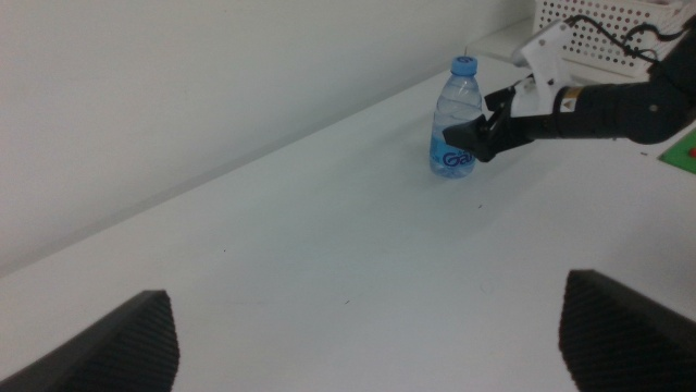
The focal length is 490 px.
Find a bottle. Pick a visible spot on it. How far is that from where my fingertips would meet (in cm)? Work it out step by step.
Where the fingertips would meet: at (368, 317), depth ≈ 11.9 cm
Bottle: at (458, 110), depth ≈ 64.0 cm
Ahead = object depth - fingertip depth = 64.0 - 11.9 = 52.1 cm
Right of the fingertips ≈ 13.3 cm
Down from the fingertips ≈ -14.4 cm
Straight-line distance = sqrt(ahead^2 + right^2 + down^2) = sqrt(52.1^2 + 13.3^2 + (-14.4)^2) = 55.7 cm
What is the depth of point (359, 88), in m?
0.872
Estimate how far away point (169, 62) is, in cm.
62.1
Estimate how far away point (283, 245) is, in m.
0.595
